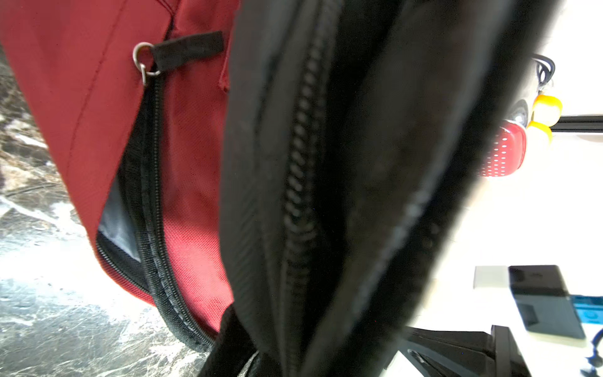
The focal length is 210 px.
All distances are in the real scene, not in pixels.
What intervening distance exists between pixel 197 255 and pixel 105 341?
13.7 cm

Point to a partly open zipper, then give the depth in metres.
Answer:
(153, 202), 0.111 metres

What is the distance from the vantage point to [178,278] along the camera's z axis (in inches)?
5.06

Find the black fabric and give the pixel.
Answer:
[293,195]

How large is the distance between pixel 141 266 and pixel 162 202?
0.035 metres

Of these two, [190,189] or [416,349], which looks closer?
[190,189]

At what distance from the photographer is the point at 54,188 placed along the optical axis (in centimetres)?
14.4

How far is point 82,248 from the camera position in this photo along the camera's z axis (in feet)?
0.521

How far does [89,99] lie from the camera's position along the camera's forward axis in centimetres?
8.5

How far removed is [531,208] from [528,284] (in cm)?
67.4

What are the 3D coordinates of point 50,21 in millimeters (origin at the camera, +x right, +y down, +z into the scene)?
(-95, -59, 80)

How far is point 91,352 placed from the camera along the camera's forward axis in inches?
6.87

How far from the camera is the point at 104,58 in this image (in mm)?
87

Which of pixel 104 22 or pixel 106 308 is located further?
pixel 106 308

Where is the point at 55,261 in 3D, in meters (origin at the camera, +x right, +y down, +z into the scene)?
(-0.175, 0.049, 0.150)

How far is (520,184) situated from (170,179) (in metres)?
0.875

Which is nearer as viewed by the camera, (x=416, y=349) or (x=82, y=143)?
(x=82, y=143)

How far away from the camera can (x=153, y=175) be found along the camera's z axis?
0.361 feet

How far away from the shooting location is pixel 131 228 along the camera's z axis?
0.109 metres
